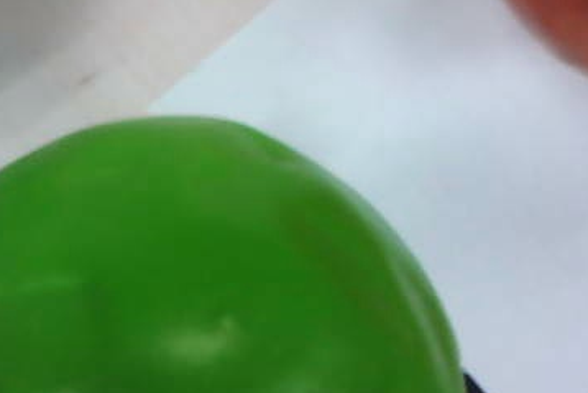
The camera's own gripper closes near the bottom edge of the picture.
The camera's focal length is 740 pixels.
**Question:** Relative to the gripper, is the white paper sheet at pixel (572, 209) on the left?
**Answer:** Nope.

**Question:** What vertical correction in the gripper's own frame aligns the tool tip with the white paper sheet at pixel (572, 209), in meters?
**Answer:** Down by 0.039 m.

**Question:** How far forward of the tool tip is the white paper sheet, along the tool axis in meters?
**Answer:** 0.083 m.

